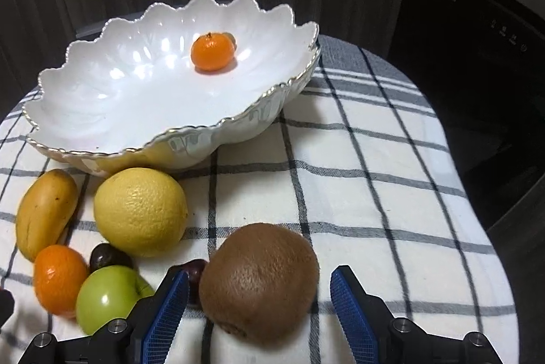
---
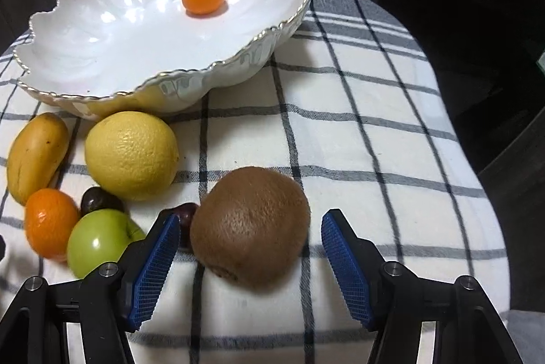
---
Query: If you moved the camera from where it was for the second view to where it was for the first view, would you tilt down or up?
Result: Up
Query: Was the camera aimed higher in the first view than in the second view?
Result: Yes
